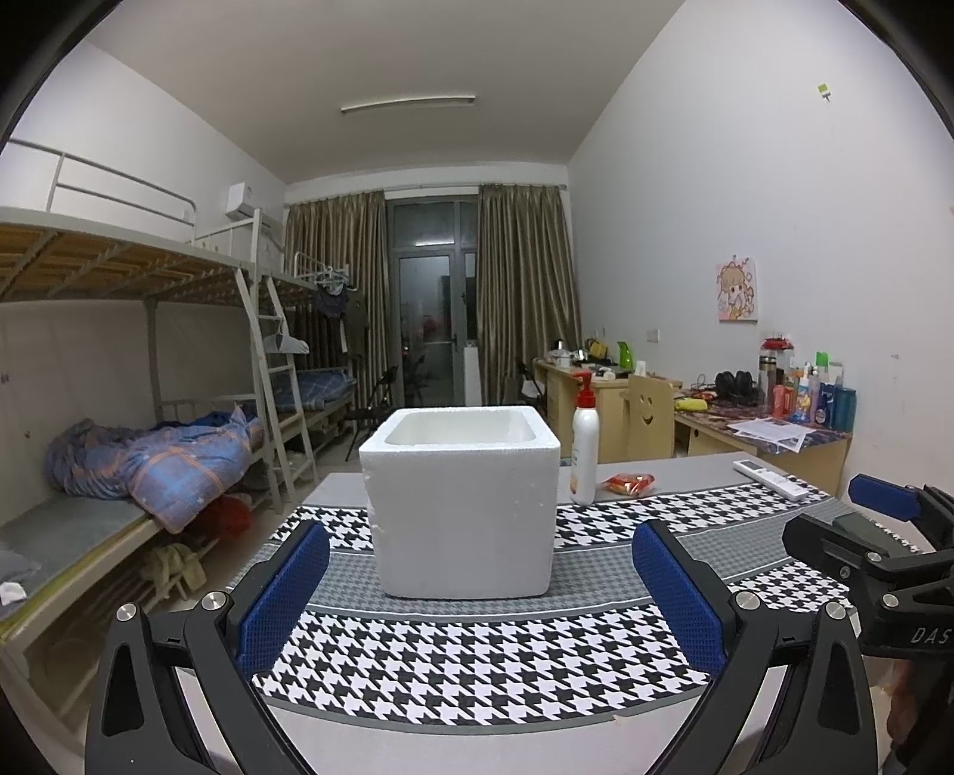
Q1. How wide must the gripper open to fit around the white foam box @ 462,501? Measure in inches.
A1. It measures about 6.6 in.

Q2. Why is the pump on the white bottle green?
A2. The pump on the white bottle is actually red, not green.

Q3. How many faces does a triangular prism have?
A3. A triangular prism has five faces: two triangles and three quadrilaterals.

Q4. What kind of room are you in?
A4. A dorm room with bunk beds

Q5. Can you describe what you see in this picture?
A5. A white foam box, a pump bottle, a small packet and a white remote sit on a table with a black-and-white patterned cloth, with bunk beds, curtains and cluttered desks behind.

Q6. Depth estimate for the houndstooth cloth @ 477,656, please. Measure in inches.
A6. Roughly 10.2 in.

